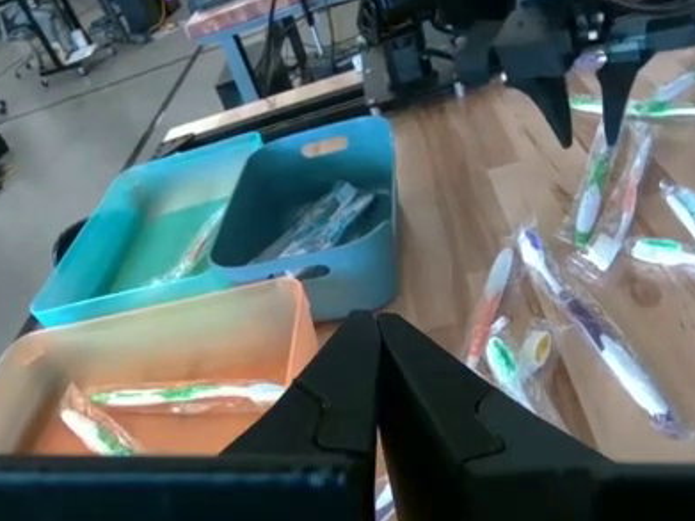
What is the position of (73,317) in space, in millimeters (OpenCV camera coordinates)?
(-233, 48, 478)

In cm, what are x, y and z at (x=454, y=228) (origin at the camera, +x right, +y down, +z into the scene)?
(9.2, -2.8, 50.6)

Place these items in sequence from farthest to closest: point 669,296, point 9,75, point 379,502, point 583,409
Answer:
point 9,75, point 669,296, point 583,409, point 379,502

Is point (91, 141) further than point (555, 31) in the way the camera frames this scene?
Yes

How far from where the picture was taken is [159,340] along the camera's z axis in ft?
1.501

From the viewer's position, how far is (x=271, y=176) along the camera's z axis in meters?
0.576

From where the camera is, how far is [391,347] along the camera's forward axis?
8.9 cm

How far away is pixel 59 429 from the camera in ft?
1.469

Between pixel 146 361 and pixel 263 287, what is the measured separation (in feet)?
0.443

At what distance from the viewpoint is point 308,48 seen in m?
2.741

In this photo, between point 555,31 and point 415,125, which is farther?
point 415,125

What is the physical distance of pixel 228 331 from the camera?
0.446m

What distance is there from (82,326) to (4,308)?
243.1 centimetres

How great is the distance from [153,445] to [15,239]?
3.160m

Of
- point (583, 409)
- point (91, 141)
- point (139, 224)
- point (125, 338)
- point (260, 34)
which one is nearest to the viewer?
point (583, 409)

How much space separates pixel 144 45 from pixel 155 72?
863 mm

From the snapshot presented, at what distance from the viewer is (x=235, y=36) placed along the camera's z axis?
1.701 metres

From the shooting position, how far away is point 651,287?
39.0 cm

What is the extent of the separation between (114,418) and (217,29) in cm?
147.9

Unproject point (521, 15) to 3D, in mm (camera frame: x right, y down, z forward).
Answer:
(123, -174, 408)

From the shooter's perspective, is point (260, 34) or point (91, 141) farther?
point (91, 141)

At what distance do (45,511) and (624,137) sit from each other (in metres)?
0.577

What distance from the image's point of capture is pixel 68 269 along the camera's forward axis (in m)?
0.544
